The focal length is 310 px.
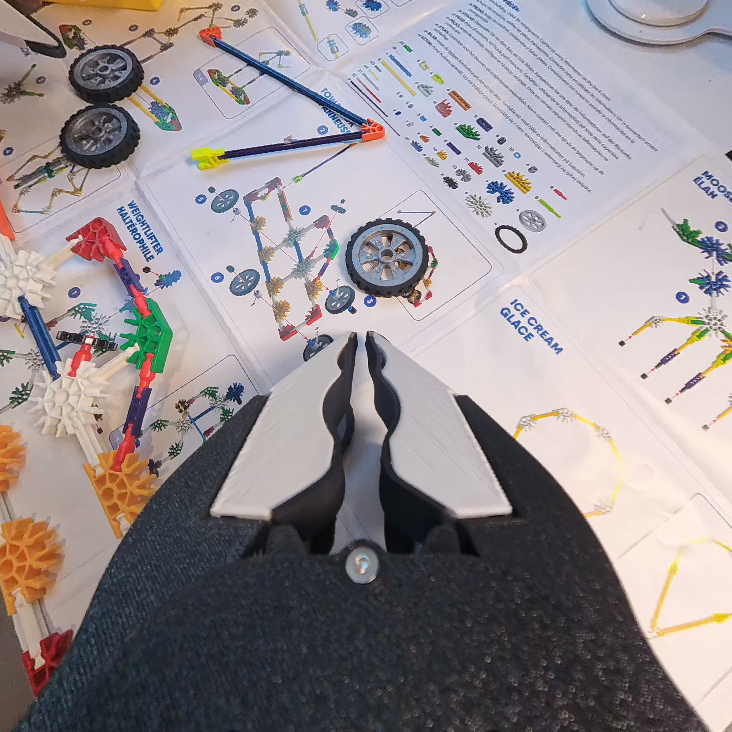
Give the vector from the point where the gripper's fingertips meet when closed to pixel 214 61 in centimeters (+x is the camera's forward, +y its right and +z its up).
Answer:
(5.9, -10.5, 19.5)

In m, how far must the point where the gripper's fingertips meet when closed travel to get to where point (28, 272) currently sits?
0.185

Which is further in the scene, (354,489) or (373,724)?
(354,489)

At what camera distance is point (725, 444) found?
142 millimetres

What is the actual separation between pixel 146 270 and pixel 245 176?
82mm

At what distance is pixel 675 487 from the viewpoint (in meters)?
0.138

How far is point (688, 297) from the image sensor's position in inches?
6.28

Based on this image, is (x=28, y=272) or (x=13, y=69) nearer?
(x=28, y=272)

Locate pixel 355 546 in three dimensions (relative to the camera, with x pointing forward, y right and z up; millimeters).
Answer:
(129, -4, -76)

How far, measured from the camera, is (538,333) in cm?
15.8

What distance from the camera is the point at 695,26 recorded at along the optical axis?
195mm

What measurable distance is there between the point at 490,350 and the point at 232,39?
0.277 m

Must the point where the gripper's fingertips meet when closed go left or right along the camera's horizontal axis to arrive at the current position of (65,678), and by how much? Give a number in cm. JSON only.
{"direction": "left", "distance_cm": 4.2}

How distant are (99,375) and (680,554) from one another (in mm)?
275

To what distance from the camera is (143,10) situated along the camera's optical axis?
22.6 centimetres

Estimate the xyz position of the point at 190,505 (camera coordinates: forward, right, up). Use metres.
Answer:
(0.064, -0.037, -0.029)

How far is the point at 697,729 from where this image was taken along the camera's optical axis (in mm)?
40

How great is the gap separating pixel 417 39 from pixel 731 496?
31.7 centimetres

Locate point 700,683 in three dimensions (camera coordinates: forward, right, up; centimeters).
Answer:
(12.1, 13.2, -12.5)

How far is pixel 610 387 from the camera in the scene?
150mm

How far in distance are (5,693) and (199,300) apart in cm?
18.9

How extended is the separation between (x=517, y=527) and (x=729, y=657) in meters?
0.155

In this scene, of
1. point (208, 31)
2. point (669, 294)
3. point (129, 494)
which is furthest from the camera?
point (208, 31)

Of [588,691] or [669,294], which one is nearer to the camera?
[588,691]

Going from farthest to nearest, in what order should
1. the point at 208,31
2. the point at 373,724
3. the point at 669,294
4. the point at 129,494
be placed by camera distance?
the point at 208,31
the point at 669,294
the point at 129,494
the point at 373,724

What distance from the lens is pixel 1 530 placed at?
0.139 meters

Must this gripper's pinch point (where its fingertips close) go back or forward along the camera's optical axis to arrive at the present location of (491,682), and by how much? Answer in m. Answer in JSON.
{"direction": "back", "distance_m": 0.113}
